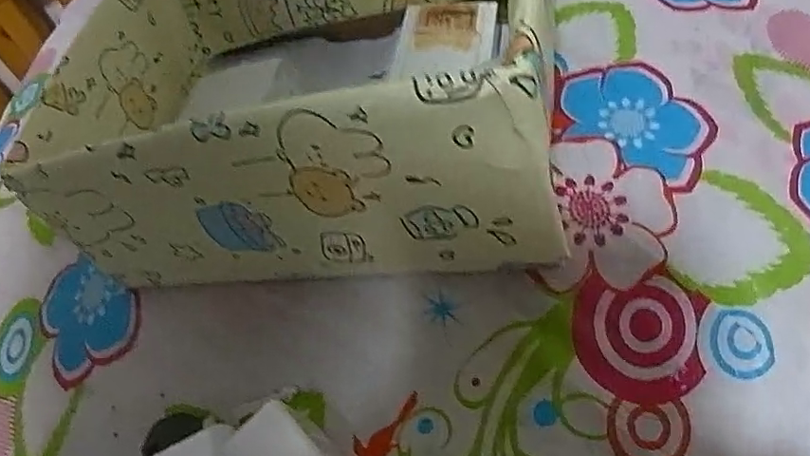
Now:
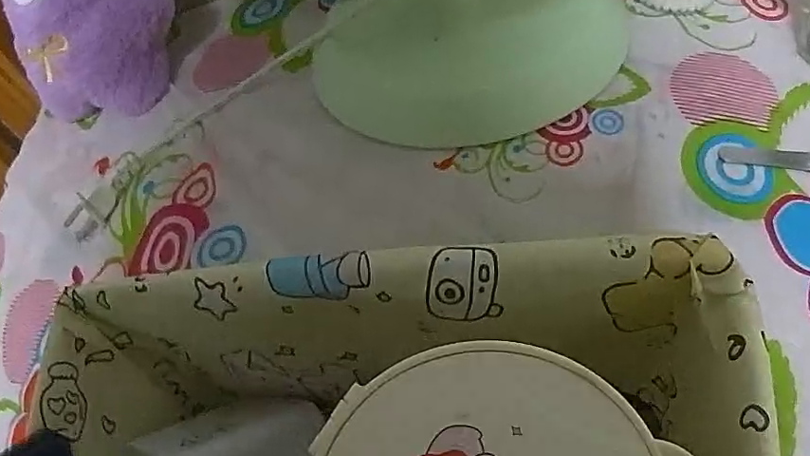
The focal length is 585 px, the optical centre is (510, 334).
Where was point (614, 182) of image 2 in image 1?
out of view
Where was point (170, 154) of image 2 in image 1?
out of view
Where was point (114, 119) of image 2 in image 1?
out of view
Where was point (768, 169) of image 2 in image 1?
out of view
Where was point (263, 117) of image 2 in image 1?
out of view
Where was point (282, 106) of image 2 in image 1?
out of view
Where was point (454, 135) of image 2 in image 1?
out of view
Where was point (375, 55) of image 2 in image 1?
out of view
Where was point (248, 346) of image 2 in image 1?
out of view
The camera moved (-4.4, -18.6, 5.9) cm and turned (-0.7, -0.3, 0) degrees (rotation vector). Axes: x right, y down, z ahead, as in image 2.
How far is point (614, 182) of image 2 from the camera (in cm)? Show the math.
Match in image 1: out of view, so can't triangulate
Estimated depth ≈ 24.8 cm
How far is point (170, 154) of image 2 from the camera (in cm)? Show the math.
Match in image 1: out of view, so can't triangulate
Estimated depth ≈ 28.6 cm
